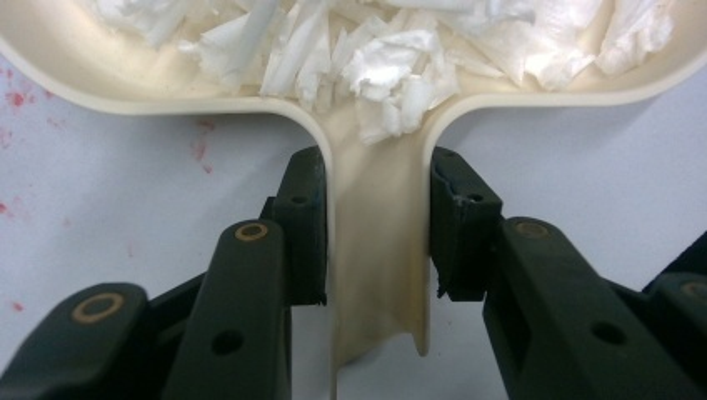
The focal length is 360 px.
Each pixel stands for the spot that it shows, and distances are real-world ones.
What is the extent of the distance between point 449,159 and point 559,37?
4.1cm

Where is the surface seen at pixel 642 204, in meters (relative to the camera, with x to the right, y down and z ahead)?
(0.092, 0.001, 0.114)

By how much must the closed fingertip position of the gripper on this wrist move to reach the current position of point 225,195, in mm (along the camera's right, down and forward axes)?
(-43, 3, 0)

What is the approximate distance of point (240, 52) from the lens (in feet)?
0.287

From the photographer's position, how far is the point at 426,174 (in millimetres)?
89

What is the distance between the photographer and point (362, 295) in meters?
0.104

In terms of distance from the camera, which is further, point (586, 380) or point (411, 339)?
point (411, 339)

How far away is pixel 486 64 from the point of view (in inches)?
3.58

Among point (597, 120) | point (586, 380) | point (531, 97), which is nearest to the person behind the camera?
point (586, 380)

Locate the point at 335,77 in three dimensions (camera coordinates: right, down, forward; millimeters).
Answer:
(-4, -30, 89)

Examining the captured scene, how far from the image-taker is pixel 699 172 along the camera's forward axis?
112 mm

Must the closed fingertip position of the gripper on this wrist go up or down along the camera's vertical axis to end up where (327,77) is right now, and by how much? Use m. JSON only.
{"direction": "up", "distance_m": 0.026}

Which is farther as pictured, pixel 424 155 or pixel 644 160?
pixel 644 160

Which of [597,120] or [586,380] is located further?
[597,120]

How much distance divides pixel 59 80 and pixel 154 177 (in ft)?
0.110

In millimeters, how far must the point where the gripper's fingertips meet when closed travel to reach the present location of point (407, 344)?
54

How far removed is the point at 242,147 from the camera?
0.105m

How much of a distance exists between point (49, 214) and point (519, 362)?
0.428 ft

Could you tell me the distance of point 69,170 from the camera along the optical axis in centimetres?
10.4

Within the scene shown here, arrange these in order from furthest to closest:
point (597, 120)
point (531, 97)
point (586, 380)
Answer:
point (597, 120) → point (531, 97) → point (586, 380)

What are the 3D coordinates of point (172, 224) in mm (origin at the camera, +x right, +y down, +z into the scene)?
(-55, 7, 109)

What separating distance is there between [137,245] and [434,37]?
104 millimetres

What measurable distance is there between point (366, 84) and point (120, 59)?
0.062 metres

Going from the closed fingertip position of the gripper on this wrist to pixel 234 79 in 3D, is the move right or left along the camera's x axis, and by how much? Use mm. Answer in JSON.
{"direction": "left", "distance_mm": 35}

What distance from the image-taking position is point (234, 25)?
0.086 metres

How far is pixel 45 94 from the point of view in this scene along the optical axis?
0.099 m

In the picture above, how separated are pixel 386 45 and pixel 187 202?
0.072 metres
